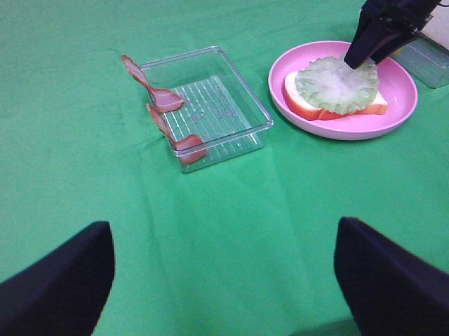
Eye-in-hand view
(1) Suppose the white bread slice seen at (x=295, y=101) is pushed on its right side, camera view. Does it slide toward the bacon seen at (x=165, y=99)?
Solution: Yes.
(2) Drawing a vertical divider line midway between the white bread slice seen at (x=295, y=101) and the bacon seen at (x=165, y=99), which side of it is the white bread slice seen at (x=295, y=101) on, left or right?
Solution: Right.
